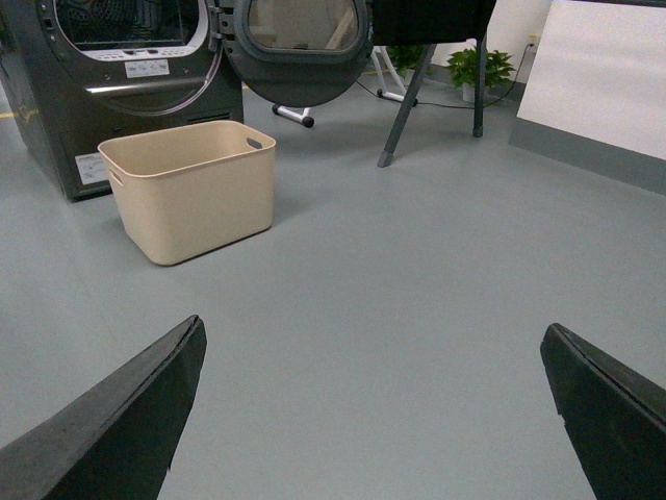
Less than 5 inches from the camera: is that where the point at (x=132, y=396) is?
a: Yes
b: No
a
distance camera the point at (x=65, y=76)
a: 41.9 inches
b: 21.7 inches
a
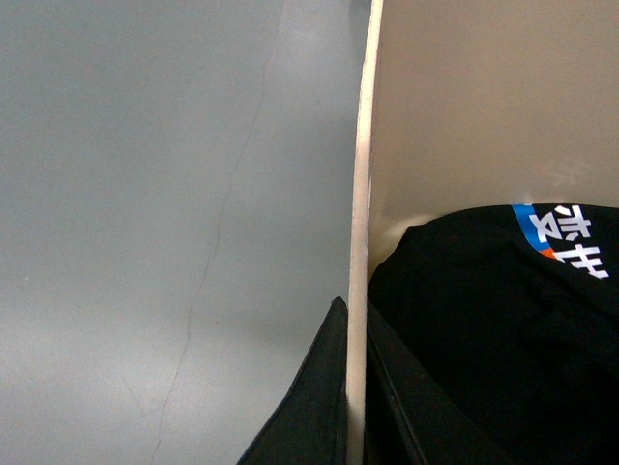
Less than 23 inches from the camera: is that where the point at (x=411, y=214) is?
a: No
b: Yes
b
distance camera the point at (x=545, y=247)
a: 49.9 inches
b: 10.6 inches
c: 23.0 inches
b
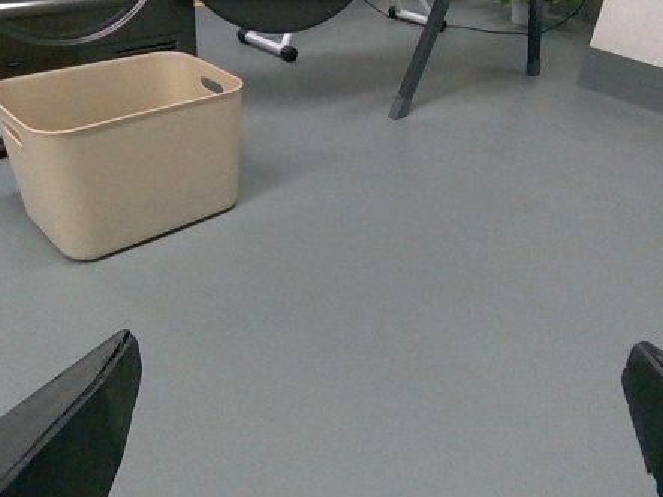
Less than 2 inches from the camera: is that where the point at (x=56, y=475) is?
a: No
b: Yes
a
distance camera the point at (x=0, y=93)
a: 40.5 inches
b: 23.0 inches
a
